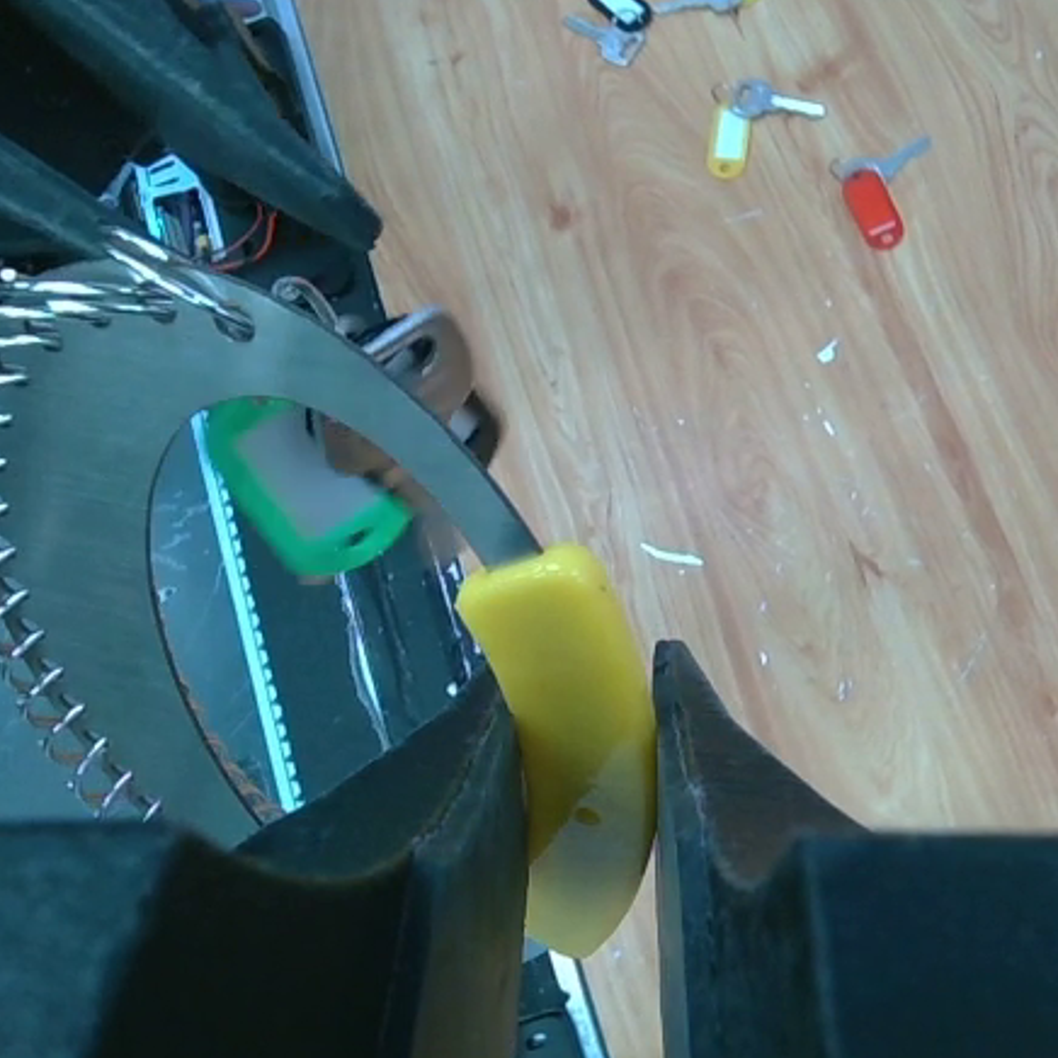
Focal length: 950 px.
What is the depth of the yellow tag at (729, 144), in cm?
56.1
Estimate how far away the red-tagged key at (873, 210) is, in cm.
53.8
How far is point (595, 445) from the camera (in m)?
0.517
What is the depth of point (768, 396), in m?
0.508
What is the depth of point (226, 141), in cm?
15.5
